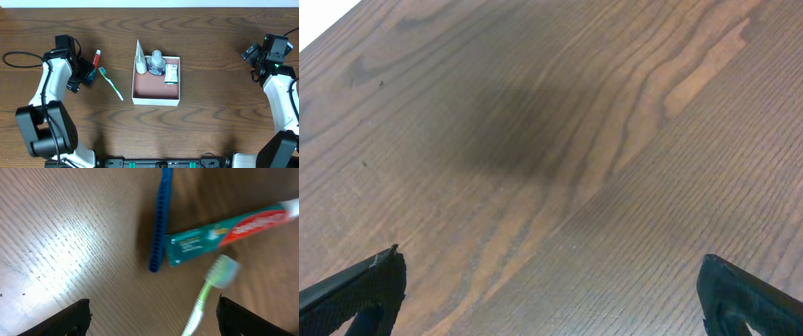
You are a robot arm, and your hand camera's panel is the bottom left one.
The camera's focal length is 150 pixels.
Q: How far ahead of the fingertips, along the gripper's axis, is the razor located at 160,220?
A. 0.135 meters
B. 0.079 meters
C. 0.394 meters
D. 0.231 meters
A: B
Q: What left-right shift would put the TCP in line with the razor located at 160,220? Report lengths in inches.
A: Right: 0.4 inches
